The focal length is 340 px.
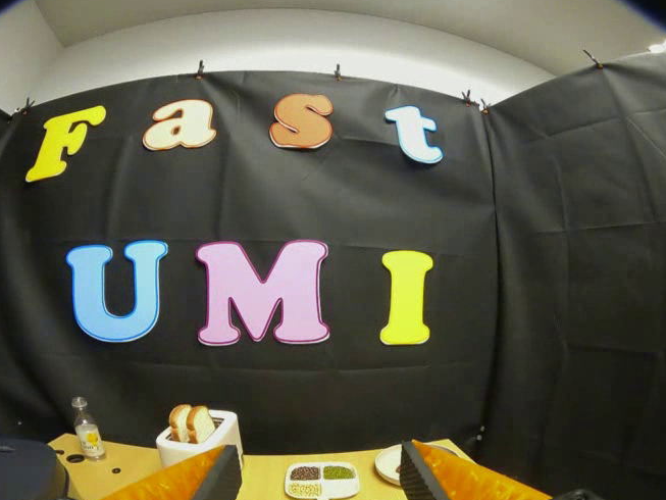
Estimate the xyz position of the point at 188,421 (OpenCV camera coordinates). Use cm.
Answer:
(-26.8, 34.8, 48.1)

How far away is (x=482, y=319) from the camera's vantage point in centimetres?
103.7

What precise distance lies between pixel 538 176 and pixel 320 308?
973 mm

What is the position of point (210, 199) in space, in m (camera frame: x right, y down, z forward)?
(-0.339, -0.171, 0.874)

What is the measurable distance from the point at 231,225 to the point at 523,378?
1065 millimetres

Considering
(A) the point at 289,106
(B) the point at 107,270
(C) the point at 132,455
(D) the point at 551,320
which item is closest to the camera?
(C) the point at 132,455

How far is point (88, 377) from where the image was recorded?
657 millimetres

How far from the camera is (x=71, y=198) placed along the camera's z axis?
2.494ft

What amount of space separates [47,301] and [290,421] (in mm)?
829

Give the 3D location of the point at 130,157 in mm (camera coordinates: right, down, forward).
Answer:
(-606, -352, 833)

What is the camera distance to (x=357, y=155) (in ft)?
3.47

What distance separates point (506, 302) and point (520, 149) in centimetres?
70.6

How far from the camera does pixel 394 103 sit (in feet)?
3.90

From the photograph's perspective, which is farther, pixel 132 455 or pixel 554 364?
pixel 554 364

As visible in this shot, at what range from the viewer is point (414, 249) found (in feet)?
3.37

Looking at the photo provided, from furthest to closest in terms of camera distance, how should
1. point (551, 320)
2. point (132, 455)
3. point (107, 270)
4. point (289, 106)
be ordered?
point (289, 106) > point (551, 320) > point (107, 270) > point (132, 455)

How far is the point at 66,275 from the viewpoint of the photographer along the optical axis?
71.0 centimetres

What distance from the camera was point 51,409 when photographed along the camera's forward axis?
59.4 cm

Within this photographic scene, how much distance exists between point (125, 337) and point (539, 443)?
1305 millimetres

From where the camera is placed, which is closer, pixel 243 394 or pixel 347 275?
pixel 243 394

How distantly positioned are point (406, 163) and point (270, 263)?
0.62 meters

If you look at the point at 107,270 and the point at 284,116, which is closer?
the point at 107,270

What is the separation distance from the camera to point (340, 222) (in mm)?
972
